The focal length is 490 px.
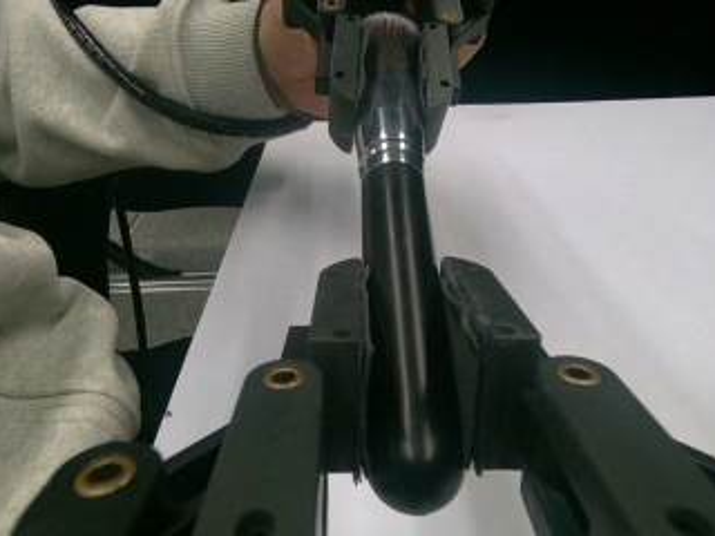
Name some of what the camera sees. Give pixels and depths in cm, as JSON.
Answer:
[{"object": "black handle", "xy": [401, 336], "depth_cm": 8.7}]

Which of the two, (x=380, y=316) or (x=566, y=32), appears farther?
(x=566, y=32)

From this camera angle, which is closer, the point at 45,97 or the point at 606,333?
the point at 606,333

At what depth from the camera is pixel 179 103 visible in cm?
30.5

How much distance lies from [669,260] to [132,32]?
34.5 cm

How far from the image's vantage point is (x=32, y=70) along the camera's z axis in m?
0.31

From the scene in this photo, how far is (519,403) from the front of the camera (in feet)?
0.23

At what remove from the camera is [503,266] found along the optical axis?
0.903 feet

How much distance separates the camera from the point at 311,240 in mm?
305

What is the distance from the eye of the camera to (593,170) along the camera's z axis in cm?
37.9

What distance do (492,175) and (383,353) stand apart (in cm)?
31.8

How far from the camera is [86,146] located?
0.34m

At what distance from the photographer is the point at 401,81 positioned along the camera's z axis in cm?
14.5

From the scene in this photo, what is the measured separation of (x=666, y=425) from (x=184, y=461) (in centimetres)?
19.0

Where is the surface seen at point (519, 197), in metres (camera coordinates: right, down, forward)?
(0.115, -0.050, 0.345)

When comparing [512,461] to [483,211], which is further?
[483,211]

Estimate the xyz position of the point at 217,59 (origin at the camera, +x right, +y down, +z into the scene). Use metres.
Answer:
(-0.083, -0.125, 0.289)
